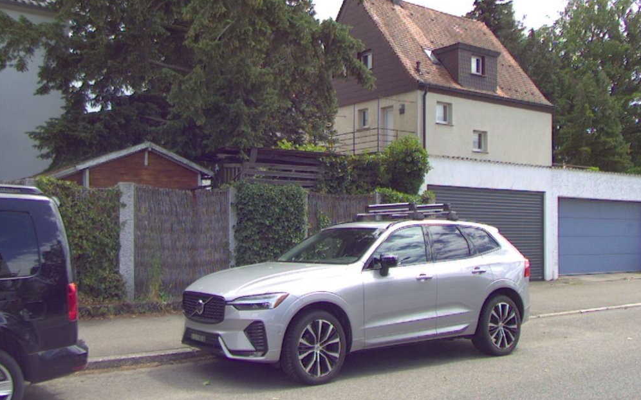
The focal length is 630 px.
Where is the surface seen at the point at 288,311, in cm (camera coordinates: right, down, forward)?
(-32, 104, 619)

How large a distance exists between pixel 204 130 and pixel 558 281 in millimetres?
9338

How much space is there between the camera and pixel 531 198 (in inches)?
715

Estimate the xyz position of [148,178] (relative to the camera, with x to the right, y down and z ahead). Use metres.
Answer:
(-3.39, -0.42, 12.18)

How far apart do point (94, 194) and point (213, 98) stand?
13.3 ft

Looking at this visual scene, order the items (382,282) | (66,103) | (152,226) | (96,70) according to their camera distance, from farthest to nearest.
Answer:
(66,103) > (96,70) > (152,226) > (382,282)

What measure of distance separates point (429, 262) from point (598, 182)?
14406 mm

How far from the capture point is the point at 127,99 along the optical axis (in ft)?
53.4

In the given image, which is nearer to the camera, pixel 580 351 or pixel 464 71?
pixel 580 351

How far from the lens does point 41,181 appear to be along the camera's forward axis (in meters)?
9.01

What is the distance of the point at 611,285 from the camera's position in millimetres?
16099

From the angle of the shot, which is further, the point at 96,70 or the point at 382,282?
the point at 96,70

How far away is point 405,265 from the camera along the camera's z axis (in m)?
7.36

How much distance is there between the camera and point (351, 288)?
21.9ft

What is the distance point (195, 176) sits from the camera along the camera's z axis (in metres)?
12.9

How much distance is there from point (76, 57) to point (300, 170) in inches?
238

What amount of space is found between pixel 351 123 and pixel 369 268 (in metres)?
22.1

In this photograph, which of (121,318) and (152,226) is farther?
(152,226)

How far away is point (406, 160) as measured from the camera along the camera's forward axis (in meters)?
14.9

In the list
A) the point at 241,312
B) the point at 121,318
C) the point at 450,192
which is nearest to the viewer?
the point at 241,312

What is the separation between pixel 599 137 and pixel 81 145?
4065cm

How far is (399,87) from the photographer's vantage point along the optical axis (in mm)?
26668

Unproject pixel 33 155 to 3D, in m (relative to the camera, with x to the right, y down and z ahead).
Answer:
(-7.74, -1.16, 16.22)
